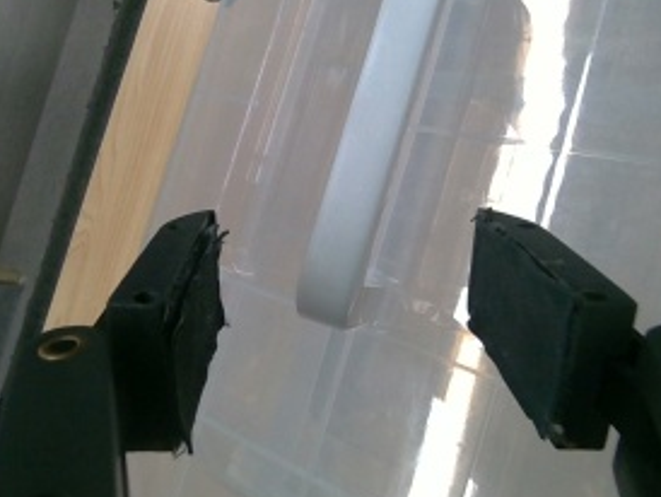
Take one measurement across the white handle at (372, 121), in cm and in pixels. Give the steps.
Physical span ≈ 1.3 cm
Endpoints: (349, 115), (404, 130)
Span in pixels = √((404 − 349)² + (130 − 115)²) = 57 px
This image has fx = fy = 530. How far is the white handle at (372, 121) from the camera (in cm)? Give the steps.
Distance = focal length × physical span ÷ span in pixels = 530 × 1.3 ÷ 57 = 12.1 cm
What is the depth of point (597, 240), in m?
0.28
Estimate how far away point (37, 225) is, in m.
1.46
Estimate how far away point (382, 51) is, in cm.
11.7
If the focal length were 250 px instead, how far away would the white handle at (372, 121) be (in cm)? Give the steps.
Distance = focal length × physical span ÷ span in pixels = 250 × 1.3 ÷ 57 = 5.7 cm
